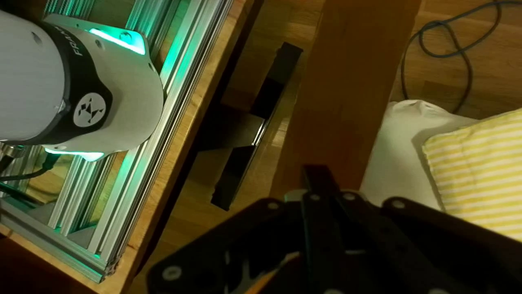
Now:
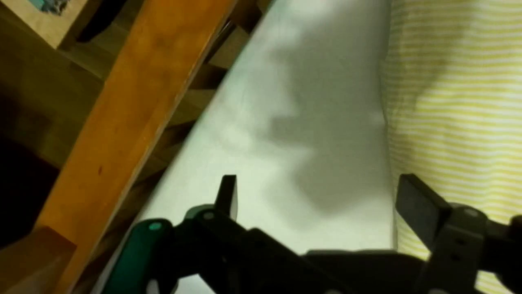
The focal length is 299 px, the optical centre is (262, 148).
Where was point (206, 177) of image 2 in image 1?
out of view
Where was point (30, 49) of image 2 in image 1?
hidden
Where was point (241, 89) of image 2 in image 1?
out of view
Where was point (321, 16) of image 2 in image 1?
hidden
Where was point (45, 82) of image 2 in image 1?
hidden
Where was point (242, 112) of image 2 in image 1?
out of view
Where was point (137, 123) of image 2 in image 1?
out of view
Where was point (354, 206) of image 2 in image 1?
out of view
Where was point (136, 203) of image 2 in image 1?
out of view
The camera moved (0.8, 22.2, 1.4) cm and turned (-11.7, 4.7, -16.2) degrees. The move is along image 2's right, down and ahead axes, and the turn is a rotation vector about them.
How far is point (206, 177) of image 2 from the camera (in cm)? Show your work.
In image 1: out of view, so can't triangulate
Depth by eye ≈ 39.7 cm
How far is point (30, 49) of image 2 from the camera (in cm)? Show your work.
In image 1: hidden, so can't triangulate
Depth by eye ≈ 125.8 cm
